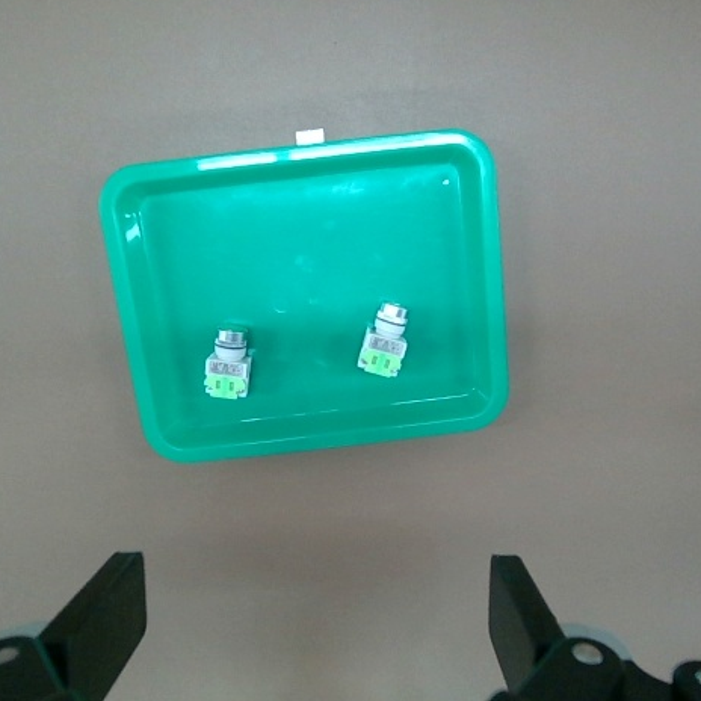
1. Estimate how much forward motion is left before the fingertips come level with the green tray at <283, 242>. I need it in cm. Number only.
36.8
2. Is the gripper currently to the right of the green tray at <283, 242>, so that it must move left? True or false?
True
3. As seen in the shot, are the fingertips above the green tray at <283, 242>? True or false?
False
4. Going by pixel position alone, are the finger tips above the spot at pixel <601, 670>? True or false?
True
